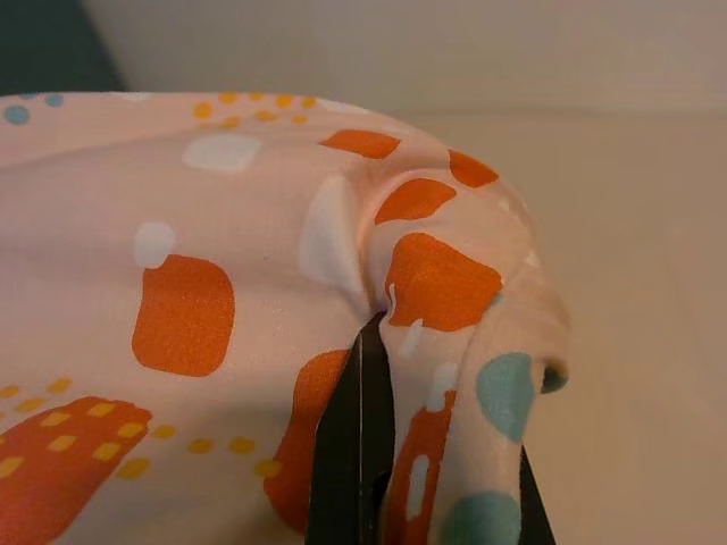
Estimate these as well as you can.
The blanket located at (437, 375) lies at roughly 7cm from the camera.
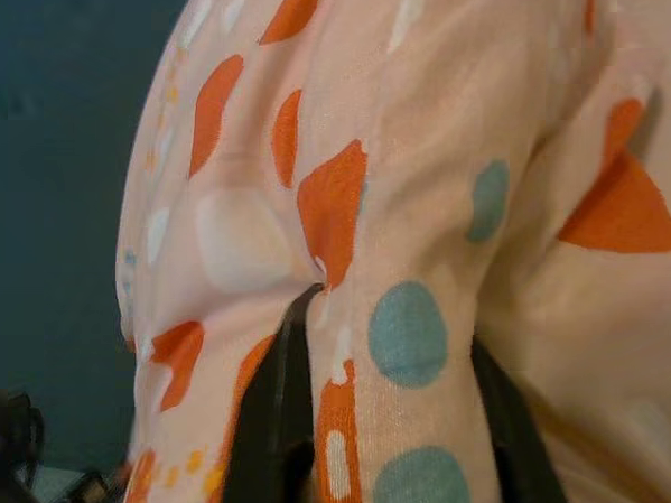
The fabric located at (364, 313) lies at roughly 6cm from the camera.
